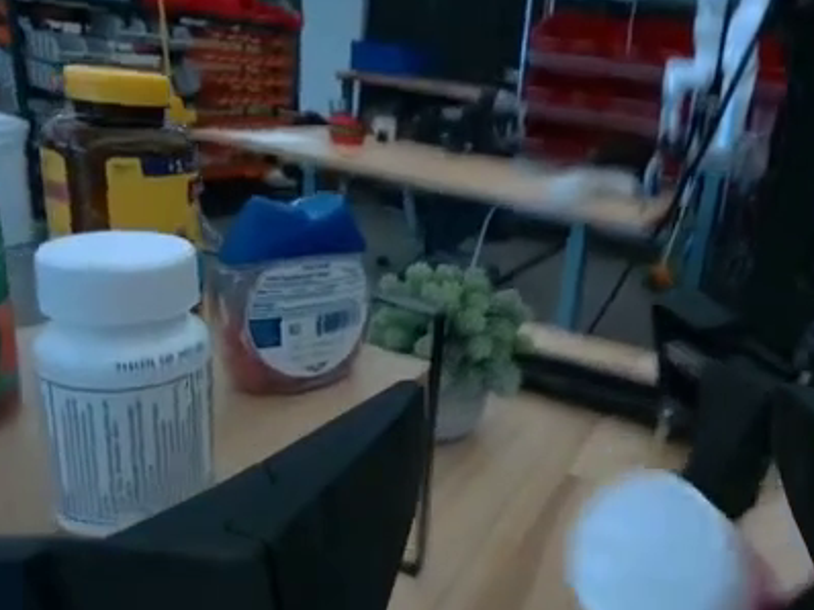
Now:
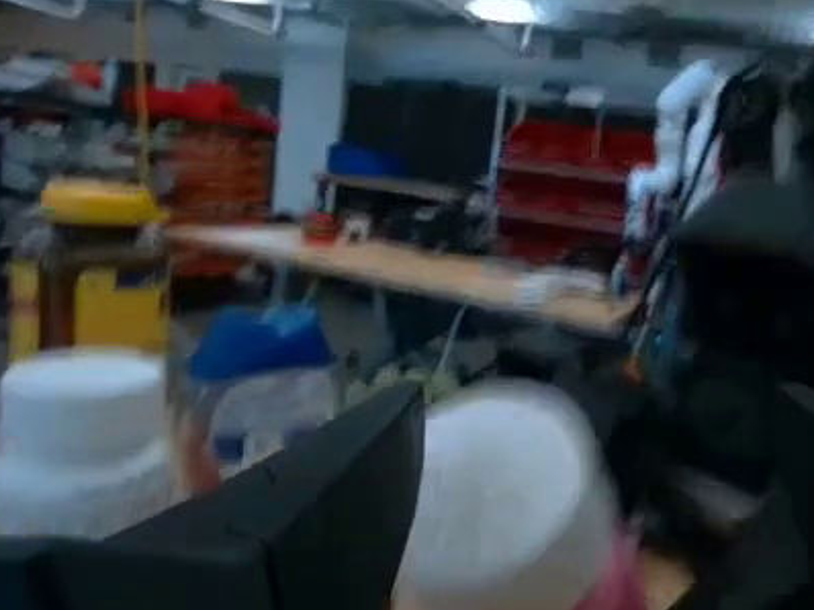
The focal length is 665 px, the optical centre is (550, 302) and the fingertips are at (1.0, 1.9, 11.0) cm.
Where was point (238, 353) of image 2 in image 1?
[269, 236]
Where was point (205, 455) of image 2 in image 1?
[242, 342]
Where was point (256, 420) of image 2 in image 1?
[290, 305]
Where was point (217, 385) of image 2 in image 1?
[250, 271]
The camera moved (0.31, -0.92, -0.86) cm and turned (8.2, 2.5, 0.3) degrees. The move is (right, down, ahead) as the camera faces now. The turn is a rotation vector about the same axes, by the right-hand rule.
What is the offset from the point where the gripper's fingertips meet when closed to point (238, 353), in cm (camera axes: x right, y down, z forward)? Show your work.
Match in image 1: (269, 236)
Lens distortion: small
Corrected for the turn = (269, 236) rotated by (-8.2, -2.5, -0.3) degrees = (235, 333)
Parallax in y = 333 - 353 = -20 px
Pixels from centre = 333 - 302 = 31 px
Depth = (focal length · move down - pixels from centre · move ahead) / parallax = (665 · (-0.92) - 31 · (-0.86)) / (-20) = (-611.8 - (-26.66)) / (-20) = -585.14 / (-20) = 29.3 cm
Right of the camera = (x - centre x) · depth / focal length = (238 - 550) · 29.3 / 665 = -13.7 cm
Down from the camera = (y - centre y) · depth / focal length = (353 - 302) · 29.3 / 665 = 2.2 cm
From the fingertips = (right, down, depth) - fingertips = (-13.7, 2.2, 29.3) - (1.0, 1.9, 11.0) = (-14.7, 0.3, 18.3) cm
Would closing now pinch that exact spot? no
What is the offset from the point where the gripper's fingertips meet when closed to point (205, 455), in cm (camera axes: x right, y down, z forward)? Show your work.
Match in image 1: (242, 342)
Lens distortion: small, but the parallax is too slight for a reliable depth
Depth by eye ≈ 29.8 cm
Right of the camera = (x - centre x) · depth / focal length = (205 - 550) · 29.8 / 665 = -15.5 cm
Down from the camera = (y - centre y) · depth / focal length = (455 - 302) · 29.8 / 665 = 6.9 cm
From the fingertips = (right, down, depth) - fingertips = (-15.5, 6.9, 29.8) - (1.0, 1.9, 11.0) = (-16.5, 5.0, 18.8) cm
Would closing now pinch that exact spot? no
